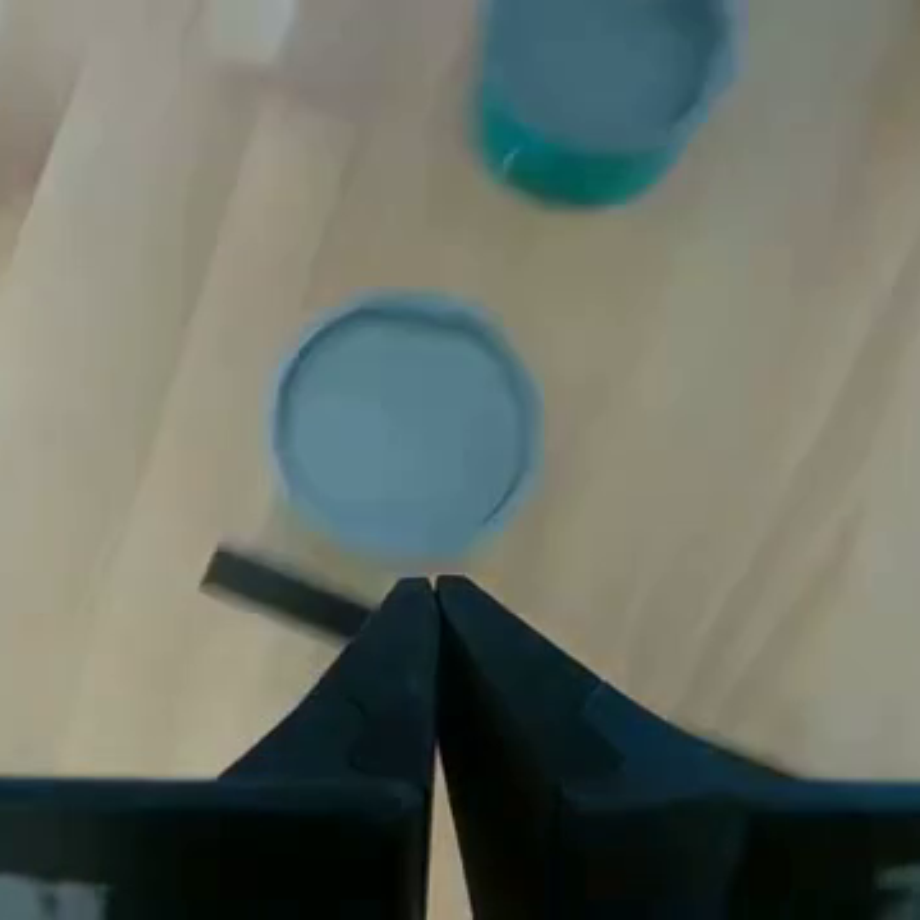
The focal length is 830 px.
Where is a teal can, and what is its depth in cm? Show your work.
Position in the image: (604, 67)
Opposite edges: (476, 103), (711, 103)
Apparent size = 711 - 476 = 235 px
Real size ~ 6.1 cm
Depth = focal length * real size / apparent size = 830 * 6.1 / 235 = 21.5 cm
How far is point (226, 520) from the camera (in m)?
0.371
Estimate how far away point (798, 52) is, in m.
0.247
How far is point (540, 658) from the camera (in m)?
0.080
